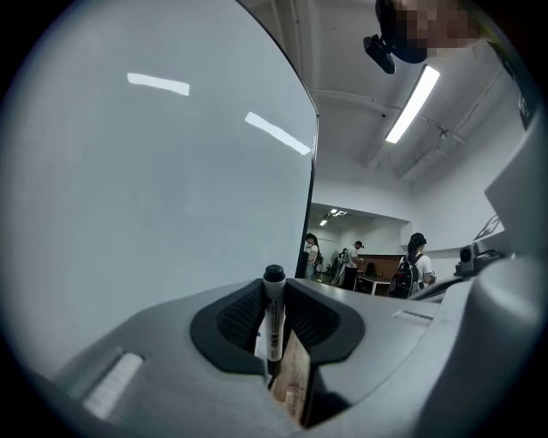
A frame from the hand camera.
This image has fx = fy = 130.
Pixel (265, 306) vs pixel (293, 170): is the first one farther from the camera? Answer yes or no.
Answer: no
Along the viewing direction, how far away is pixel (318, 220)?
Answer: 459.2 cm
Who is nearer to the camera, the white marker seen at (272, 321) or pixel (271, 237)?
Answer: the white marker seen at (272, 321)
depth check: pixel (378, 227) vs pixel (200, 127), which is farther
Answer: pixel (378, 227)
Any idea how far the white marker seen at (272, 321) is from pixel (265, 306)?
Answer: 2.2 cm
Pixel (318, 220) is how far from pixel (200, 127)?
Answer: 480.8 cm
